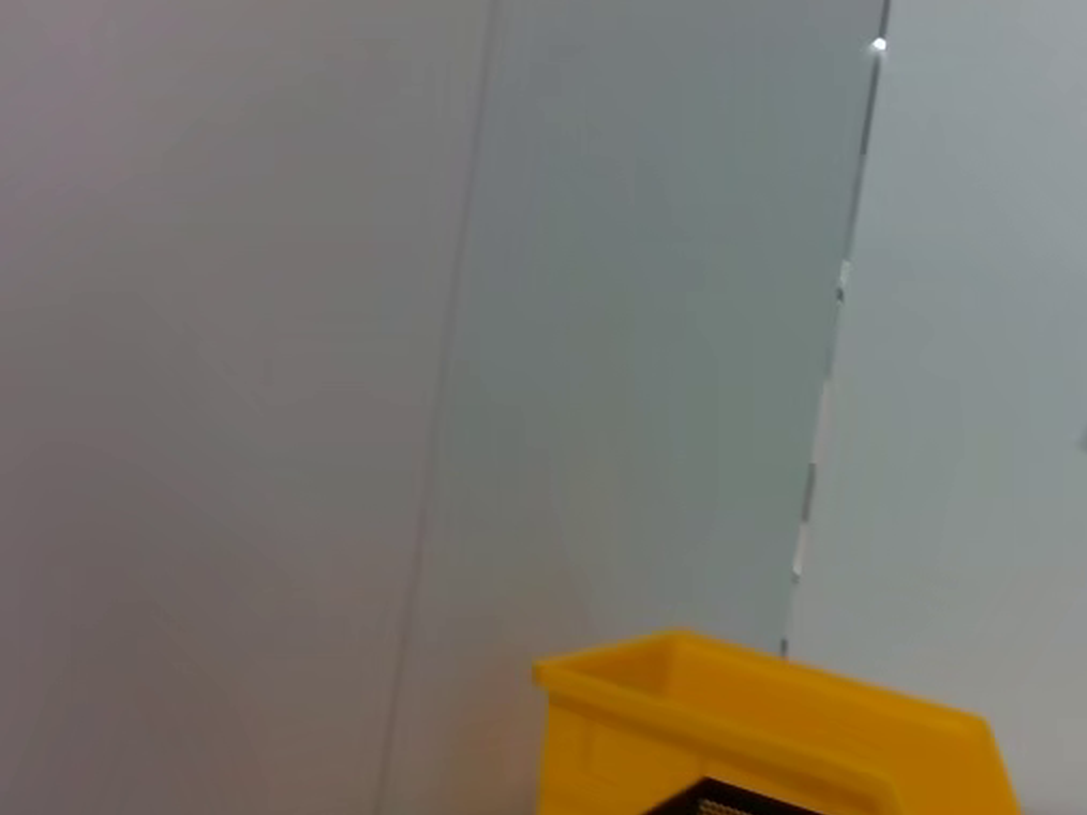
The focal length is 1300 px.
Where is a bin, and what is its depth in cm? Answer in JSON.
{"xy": [730, 749], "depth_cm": 57.2}
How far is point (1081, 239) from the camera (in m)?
0.883
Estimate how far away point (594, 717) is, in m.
0.608
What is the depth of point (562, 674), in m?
0.611
